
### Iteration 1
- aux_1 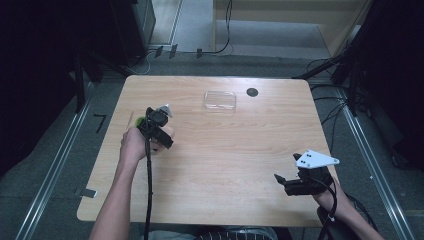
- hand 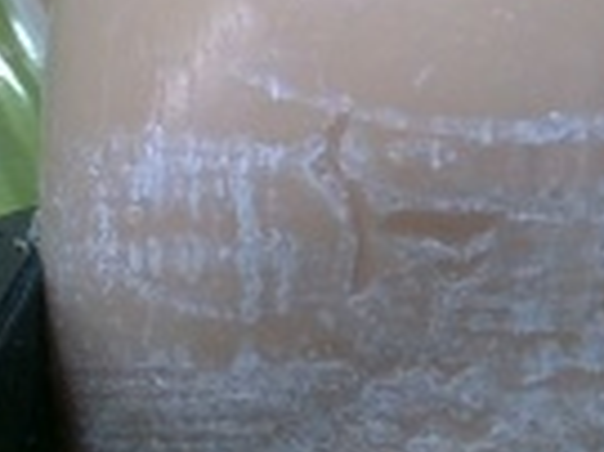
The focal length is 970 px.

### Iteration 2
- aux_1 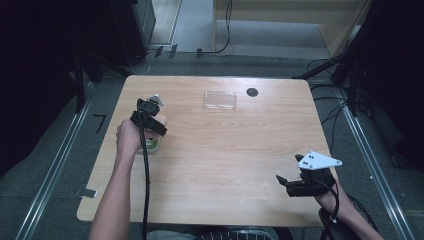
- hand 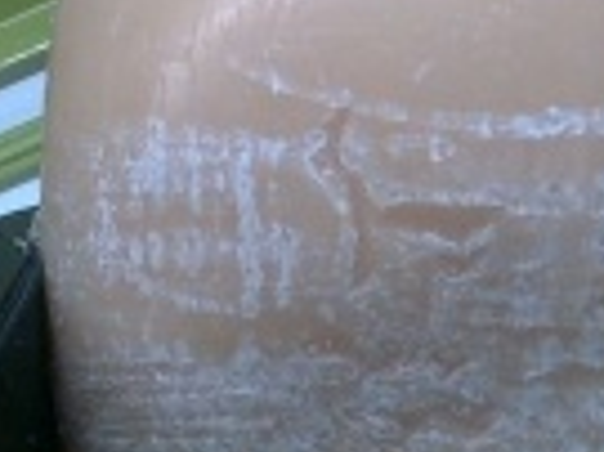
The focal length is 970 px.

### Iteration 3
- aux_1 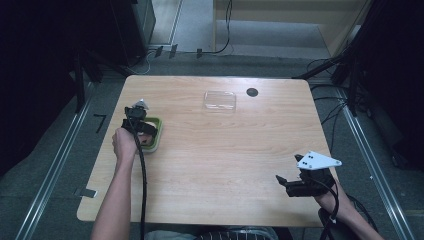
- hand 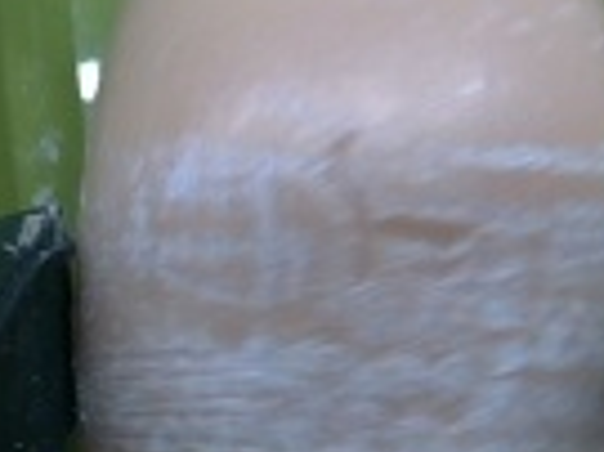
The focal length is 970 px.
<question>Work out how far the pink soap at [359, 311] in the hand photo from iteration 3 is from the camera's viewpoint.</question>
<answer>7 cm.</answer>
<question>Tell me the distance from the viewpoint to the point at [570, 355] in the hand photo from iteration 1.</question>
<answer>8 cm.</answer>
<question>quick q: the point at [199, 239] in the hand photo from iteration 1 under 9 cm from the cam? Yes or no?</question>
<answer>Yes.</answer>
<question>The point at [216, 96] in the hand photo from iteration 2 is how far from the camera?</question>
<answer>7 cm.</answer>
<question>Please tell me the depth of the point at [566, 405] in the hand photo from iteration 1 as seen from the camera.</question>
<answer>8 cm.</answer>
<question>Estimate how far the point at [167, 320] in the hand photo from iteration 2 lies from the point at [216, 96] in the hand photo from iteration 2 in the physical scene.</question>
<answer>2 cm.</answer>
